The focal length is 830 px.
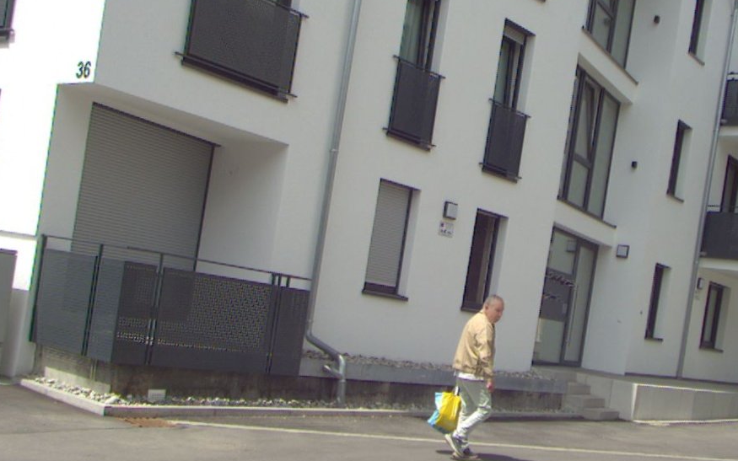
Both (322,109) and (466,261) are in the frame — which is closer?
(322,109)

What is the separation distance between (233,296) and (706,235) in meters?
12.9

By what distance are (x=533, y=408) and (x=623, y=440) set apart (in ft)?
6.14

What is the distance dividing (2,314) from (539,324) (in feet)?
28.3

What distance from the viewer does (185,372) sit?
9190 millimetres

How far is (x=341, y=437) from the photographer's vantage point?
8.94 metres

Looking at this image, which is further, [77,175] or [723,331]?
[723,331]

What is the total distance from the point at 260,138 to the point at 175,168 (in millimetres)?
1277

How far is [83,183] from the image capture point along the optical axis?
32.8ft

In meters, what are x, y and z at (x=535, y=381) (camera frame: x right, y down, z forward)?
(2.72, 2.35, 13.21)

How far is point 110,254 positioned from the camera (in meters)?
10.5

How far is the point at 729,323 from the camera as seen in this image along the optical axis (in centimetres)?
2009

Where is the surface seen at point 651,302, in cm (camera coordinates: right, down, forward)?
(591, 145, 1698)

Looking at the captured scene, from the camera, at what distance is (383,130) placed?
38.8ft

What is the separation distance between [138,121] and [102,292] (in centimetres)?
266

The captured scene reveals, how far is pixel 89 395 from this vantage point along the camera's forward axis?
8717 mm

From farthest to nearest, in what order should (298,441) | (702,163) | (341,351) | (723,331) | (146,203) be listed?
(723,331)
(702,163)
(341,351)
(146,203)
(298,441)

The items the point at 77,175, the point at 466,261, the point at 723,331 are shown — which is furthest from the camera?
the point at 723,331

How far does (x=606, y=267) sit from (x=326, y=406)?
346 inches

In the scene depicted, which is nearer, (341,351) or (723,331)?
(341,351)

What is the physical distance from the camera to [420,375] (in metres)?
11.5

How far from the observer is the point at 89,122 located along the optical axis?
390 inches

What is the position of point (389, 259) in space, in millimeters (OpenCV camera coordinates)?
(301, 428, 12241)
